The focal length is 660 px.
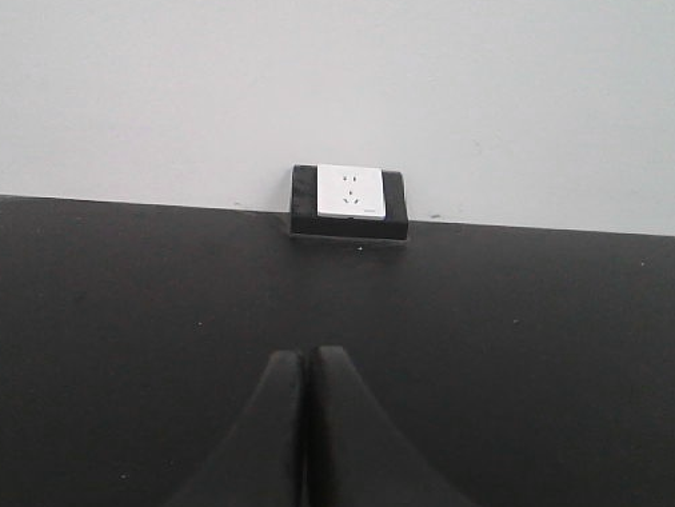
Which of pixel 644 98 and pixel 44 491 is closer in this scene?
pixel 44 491

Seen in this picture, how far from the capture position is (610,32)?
2.772 ft

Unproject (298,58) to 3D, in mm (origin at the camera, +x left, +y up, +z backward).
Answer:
(50, 248, -823)

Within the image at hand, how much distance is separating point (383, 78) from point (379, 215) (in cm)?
18.0

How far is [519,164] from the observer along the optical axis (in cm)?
90.1

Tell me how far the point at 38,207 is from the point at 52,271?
213mm

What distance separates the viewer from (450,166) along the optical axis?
89.4 cm

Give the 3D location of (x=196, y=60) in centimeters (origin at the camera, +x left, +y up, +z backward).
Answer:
(17.7, 24.3, -81.4)

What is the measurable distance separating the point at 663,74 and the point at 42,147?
2.663 feet

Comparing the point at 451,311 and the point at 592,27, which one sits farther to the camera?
the point at 592,27

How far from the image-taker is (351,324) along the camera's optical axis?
1.952ft

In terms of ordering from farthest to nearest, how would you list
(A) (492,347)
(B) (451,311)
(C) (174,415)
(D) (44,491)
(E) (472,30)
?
1. (E) (472,30)
2. (B) (451,311)
3. (A) (492,347)
4. (C) (174,415)
5. (D) (44,491)

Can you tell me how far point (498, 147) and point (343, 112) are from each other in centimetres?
21.4

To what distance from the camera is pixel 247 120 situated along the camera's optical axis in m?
0.85

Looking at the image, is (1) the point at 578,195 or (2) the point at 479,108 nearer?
(2) the point at 479,108

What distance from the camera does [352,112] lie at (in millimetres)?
855

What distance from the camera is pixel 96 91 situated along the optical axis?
2.676ft

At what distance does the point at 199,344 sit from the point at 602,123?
0.63 m

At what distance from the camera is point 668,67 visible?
870 mm

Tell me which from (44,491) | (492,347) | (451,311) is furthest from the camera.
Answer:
(451,311)

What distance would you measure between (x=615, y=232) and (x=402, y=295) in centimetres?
42.9

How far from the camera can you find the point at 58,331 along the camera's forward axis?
535 mm

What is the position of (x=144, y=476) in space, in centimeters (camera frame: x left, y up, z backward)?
(11.3, -13.0, -38.7)
